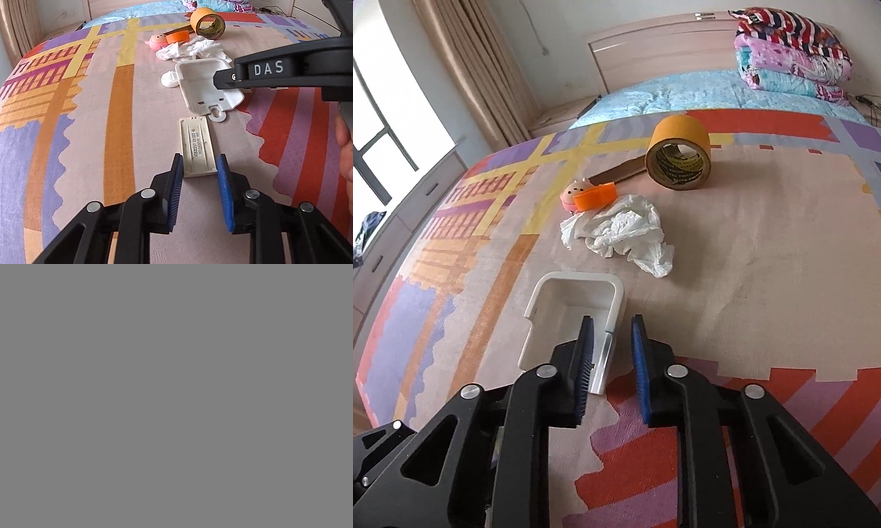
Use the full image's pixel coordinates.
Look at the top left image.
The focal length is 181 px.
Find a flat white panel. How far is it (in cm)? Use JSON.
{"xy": [197, 143], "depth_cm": 14.2}
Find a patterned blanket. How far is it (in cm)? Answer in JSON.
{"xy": [47, 149], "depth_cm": 12.5}
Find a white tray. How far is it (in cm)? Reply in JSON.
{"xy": [194, 79], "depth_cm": 18.0}
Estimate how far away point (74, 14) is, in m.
1.35
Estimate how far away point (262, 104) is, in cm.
17.6
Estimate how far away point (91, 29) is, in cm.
31.4
